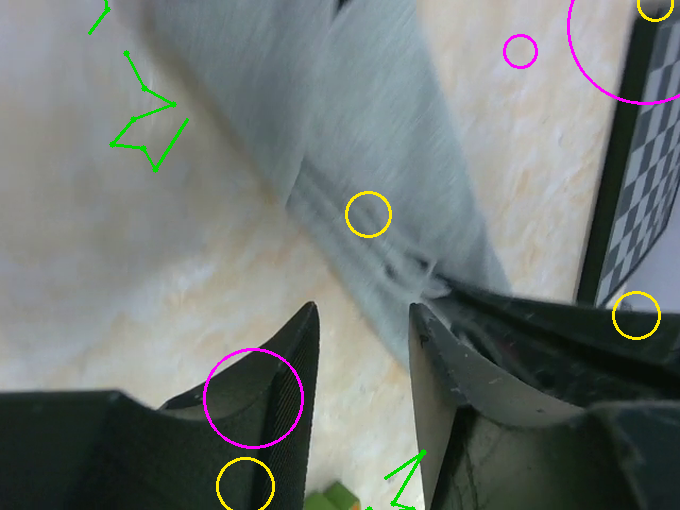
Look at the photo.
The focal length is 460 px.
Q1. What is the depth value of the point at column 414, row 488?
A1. From where the picture was taken, the point at column 414, row 488 is about 14.1 inches away.

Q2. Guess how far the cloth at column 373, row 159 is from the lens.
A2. The z-distance from the camera to the cloth at column 373, row 159 is 7.9 inches.

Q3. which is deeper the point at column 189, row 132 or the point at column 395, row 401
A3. For the point at column 189, row 132 versus the point at column 395, row 401, the deeper object is the point at column 395, row 401.

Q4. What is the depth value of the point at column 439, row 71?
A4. The point at column 439, row 71 is at a depth of 8.6 inches.

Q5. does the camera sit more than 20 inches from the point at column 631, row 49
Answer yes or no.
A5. no

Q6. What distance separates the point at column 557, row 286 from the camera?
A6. Along the camera's viewing axis, the point at column 557, row 286 is 17.6 inches out.

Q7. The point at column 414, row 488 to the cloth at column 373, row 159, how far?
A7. The point at column 414, row 488 and the cloth at column 373, row 159 are 11.0 inches apart.

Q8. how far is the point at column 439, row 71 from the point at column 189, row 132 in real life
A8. The Euclidean distance from the point at column 189, row 132 to the point at column 439, row 71 measures 5.1 inches.

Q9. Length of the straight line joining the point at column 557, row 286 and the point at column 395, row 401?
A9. From the point at column 557, row 286 to the point at column 395, row 401 it is 9.7 inches.

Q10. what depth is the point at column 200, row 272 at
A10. Seen from the camera, the point at column 200, row 272 lies at a depth of 6.5 inches.

